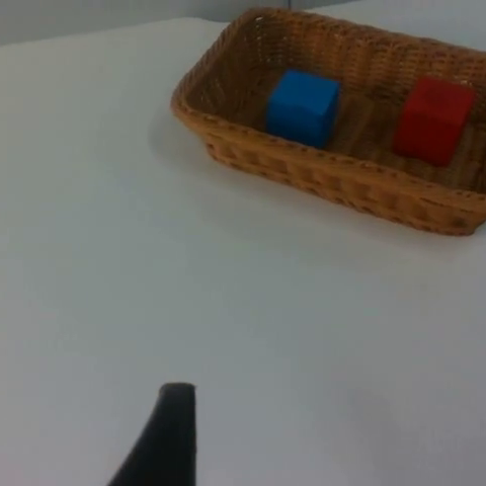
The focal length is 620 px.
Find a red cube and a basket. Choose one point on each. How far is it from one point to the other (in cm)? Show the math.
Red cube: at (432, 120), depth ~ 51.3 cm
Basket: at (331, 182), depth ~ 51.2 cm
Gap in the image plane ~ 9.6 cm
Depth gap = 51.3 - 51.2 = 0.1 cm
Distance = sqrt(gap in the image plane**2 + depth gap**2) = sqrt(9.6**2 + 0.1**2) = 9.6 cm
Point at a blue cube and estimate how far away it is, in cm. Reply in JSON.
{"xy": [303, 107], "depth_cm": 52.6}
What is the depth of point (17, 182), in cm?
57.2
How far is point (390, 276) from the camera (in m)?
0.486
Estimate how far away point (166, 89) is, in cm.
65.4
